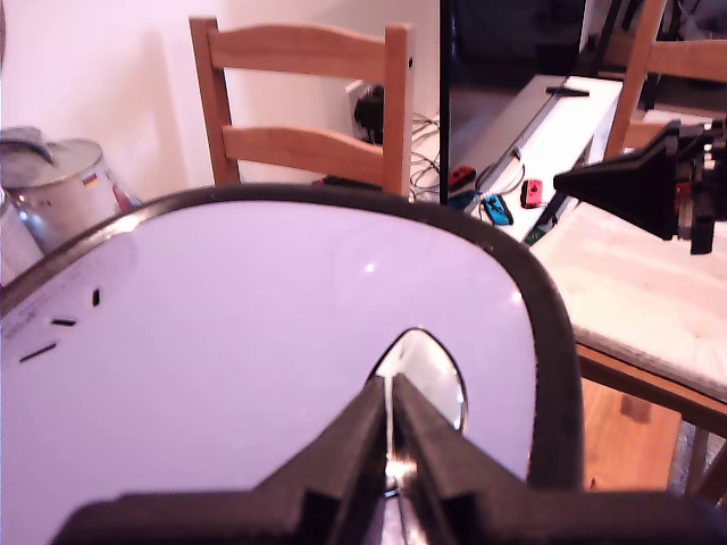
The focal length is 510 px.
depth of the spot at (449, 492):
7.6cm
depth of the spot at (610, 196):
32.5cm
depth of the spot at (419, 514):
9.2cm
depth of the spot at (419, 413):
10.6cm
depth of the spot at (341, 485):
8.0cm
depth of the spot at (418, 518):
9.4cm
